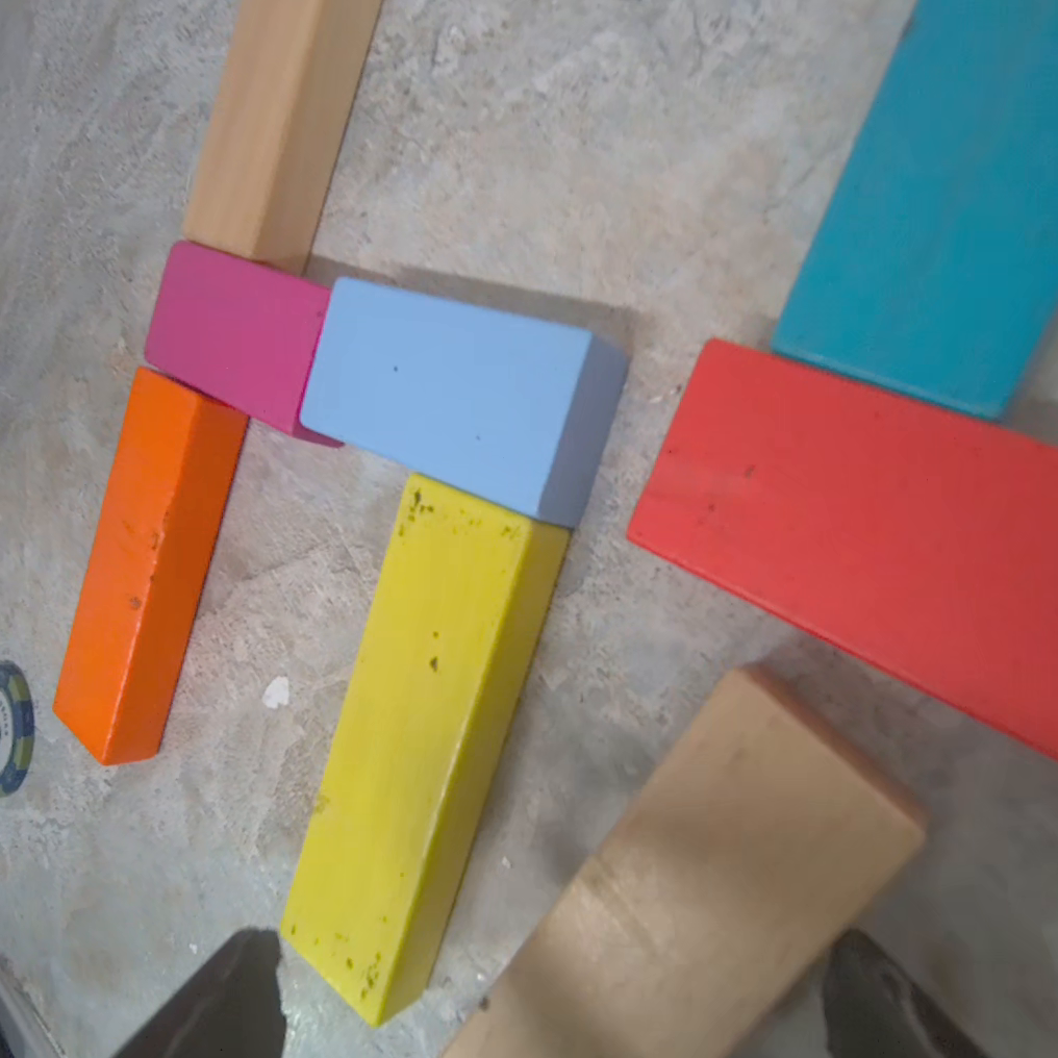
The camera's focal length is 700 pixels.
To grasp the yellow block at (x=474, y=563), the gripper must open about 30 mm.
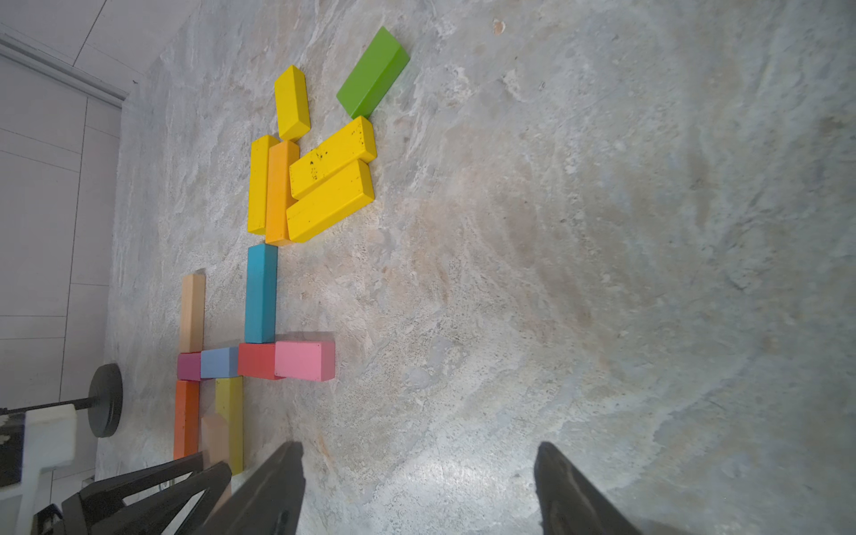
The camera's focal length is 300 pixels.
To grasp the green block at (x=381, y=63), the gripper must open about 33 mm.
